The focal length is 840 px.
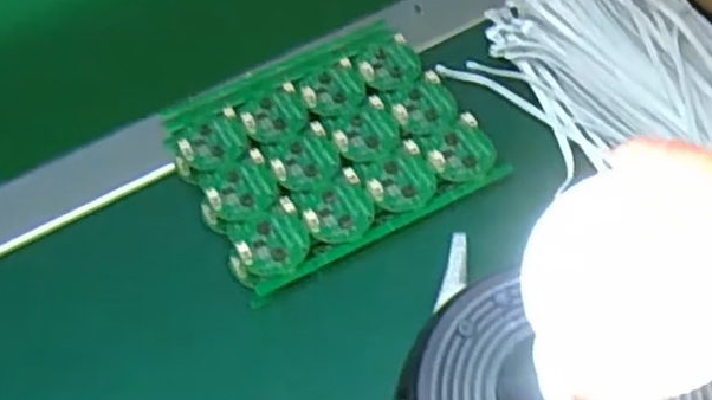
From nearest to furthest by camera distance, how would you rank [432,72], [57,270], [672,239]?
[672,239] < [57,270] < [432,72]

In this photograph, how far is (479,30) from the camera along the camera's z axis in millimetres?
487

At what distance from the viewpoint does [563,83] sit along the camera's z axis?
1.493ft

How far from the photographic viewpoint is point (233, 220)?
1.345ft

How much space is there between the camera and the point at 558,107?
0.453m

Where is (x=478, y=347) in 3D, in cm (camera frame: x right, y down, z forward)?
(4.0, 4.8, 27.7)

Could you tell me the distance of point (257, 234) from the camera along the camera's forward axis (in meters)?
0.400

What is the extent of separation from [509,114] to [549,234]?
229 millimetres

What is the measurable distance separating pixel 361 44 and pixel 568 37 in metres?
0.114

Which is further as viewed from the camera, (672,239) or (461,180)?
(461,180)

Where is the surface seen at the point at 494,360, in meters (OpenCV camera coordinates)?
(0.045, 0.052, 0.275)

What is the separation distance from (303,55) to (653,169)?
11.49 inches

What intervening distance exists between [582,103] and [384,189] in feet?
0.399

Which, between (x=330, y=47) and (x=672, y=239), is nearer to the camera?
(x=672, y=239)

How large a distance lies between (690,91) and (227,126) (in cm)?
23.7

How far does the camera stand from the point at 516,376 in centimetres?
27.2

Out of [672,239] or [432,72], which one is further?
[432,72]

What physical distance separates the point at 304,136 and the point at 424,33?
106mm

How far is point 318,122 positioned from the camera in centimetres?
44.2

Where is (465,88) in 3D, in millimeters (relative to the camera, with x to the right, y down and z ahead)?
(60, -62, 463)

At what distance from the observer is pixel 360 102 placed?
1.472ft

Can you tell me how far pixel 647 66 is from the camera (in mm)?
436

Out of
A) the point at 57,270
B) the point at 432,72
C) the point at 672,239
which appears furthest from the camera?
the point at 432,72
